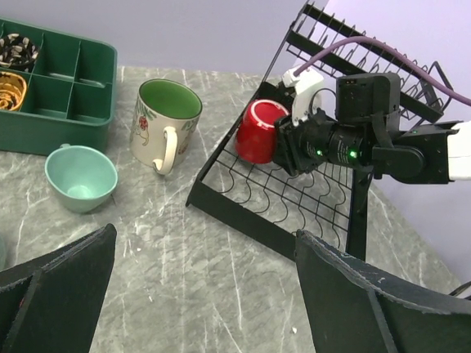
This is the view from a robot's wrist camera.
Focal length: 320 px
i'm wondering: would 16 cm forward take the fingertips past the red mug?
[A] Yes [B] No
B

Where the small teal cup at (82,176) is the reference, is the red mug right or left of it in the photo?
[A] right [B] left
A

